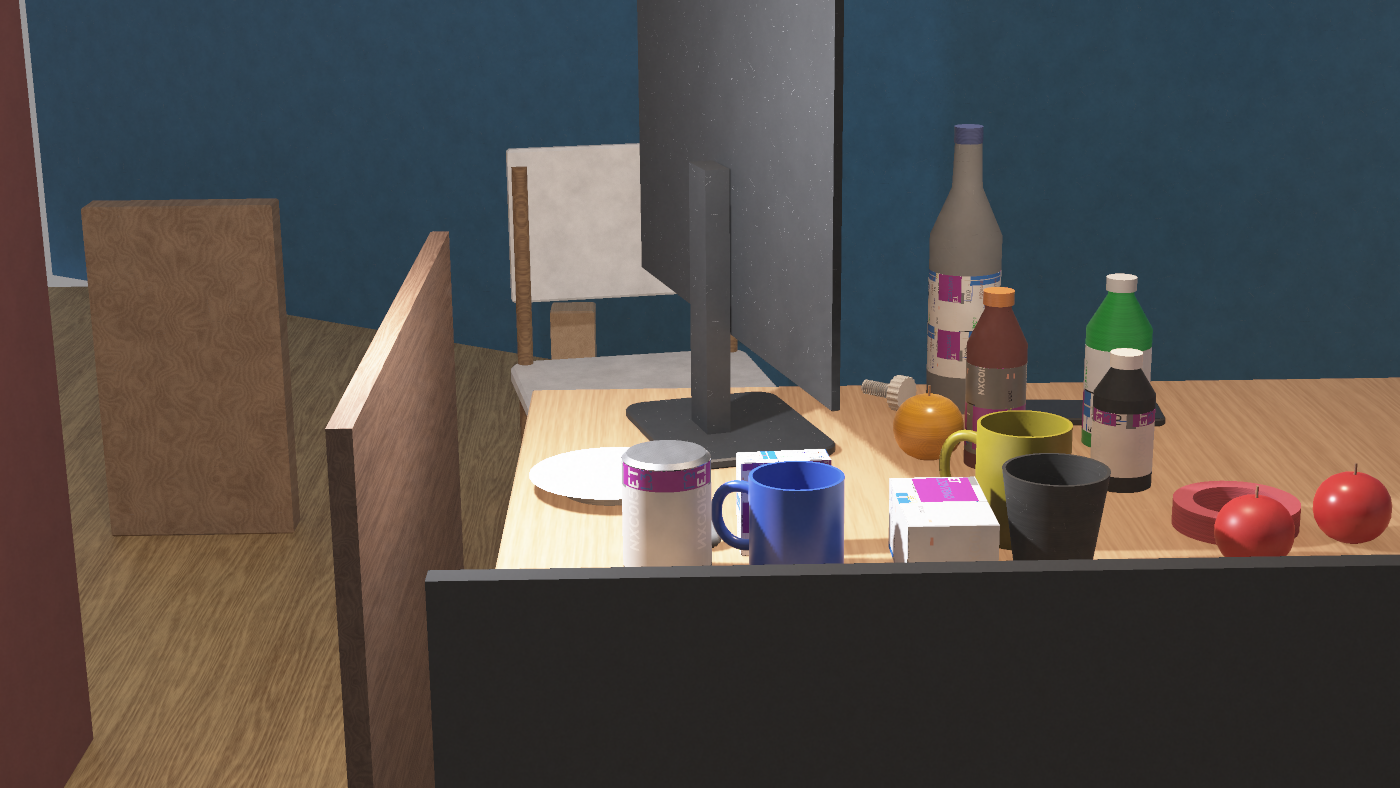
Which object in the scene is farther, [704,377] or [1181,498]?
[704,377]

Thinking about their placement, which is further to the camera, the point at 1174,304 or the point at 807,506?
the point at 1174,304

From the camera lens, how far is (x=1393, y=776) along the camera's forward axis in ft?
4.419

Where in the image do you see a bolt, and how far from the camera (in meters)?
[892, 391], 2.130 meters

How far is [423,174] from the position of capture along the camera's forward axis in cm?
554.7

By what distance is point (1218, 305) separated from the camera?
14.369 feet

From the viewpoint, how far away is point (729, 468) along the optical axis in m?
1.966

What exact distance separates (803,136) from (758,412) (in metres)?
0.427

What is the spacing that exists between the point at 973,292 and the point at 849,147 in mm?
2735

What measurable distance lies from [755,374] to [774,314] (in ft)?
5.512

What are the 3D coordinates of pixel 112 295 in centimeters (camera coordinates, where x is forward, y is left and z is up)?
(399.2, 116.5, 19.5)

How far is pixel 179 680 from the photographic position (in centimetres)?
344.0

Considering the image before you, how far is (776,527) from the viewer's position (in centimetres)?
164.2

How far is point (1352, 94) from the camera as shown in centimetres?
411.6

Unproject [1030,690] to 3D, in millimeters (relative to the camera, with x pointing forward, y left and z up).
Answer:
(1324, -217, -195)

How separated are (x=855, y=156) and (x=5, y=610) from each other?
100.34 inches

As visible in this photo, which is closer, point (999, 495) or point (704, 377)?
point (999, 495)

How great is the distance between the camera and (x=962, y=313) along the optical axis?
2.105 metres
